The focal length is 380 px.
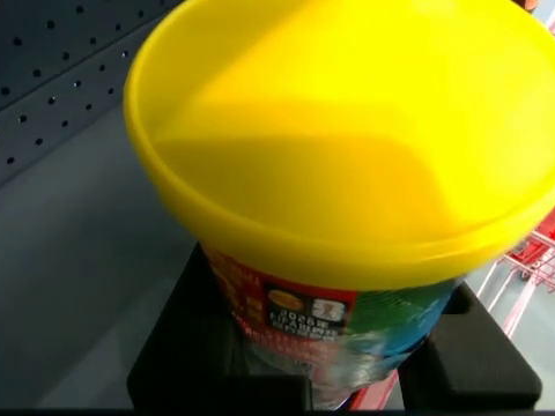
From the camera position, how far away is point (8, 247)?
0.266 metres

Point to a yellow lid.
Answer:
(357, 127)

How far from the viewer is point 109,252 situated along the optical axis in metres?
0.265

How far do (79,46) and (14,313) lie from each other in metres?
0.206

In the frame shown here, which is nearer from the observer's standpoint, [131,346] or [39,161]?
[131,346]

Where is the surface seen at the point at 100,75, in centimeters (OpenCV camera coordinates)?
(-15.3, -11.4, 32.7)

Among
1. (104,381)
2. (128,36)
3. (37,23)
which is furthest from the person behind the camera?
(128,36)

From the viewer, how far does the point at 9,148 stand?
0.290 metres

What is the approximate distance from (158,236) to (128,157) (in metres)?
0.085

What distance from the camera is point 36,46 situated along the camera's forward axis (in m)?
0.273

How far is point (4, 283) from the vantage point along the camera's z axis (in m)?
0.251

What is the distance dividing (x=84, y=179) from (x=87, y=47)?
10.7cm

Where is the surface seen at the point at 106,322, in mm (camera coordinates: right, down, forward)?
(-108, 73, 237)

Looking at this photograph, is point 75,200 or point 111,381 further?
point 75,200

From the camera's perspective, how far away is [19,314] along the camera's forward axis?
0.239 meters

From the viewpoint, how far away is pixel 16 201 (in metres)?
0.289

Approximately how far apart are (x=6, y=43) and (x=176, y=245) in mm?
179

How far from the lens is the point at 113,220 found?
0.280m
